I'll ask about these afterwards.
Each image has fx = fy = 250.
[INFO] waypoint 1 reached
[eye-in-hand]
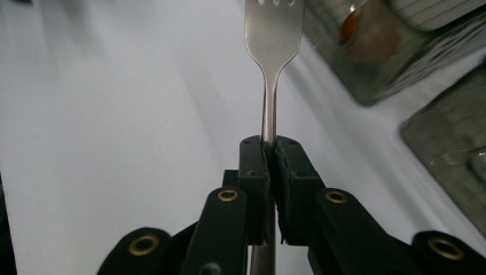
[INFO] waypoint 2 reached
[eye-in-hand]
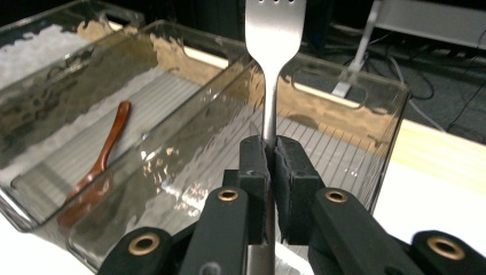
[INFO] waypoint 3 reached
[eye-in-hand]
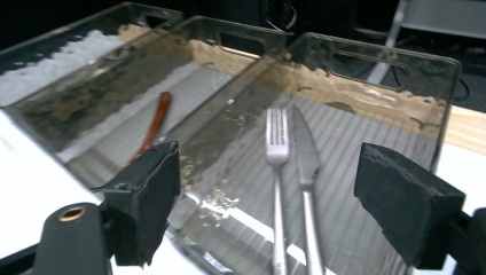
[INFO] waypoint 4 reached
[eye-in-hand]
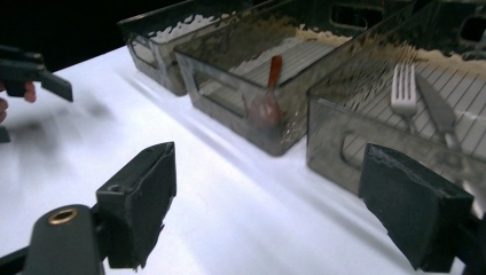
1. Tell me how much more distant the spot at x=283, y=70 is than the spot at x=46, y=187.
Roughly 10 cm farther from the camera.
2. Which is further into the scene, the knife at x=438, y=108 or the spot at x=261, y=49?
The spot at x=261, y=49, it's more distant.
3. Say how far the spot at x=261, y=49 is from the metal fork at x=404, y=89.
About 19 cm.
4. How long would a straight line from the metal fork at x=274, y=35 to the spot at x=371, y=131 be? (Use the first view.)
My estimate is 11 cm.
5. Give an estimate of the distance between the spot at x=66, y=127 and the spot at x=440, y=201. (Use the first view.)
Approximately 28 cm.
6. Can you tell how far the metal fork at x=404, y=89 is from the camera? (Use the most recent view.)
I'd estimate 29 cm.
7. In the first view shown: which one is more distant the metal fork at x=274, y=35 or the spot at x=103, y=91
The spot at x=103, y=91 is the more distant one.
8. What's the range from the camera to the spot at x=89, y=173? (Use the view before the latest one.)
I'd estimate 28 cm.
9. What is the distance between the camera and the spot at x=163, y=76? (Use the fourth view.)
The depth is 35 cm.
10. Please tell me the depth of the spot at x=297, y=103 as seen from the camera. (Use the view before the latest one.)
Close to 32 cm.
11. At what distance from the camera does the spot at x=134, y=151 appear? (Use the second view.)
Close to 20 cm.
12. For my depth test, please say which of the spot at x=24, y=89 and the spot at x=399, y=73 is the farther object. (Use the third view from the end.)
the spot at x=399, y=73
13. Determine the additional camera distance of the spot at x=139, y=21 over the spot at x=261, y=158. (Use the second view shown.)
Just about 28 cm.
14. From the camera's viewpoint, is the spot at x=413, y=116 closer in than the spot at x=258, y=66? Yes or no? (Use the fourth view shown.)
Yes
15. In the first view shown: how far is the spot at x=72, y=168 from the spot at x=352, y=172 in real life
The distance is about 20 cm.
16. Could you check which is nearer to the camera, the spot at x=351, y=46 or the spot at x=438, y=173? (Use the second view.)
The closer one is the spot at x=438, y=173.
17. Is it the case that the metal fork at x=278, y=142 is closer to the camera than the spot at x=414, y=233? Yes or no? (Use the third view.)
No
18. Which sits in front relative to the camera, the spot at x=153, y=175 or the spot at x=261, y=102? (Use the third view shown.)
The spot at x=153, y=175 is nearer.
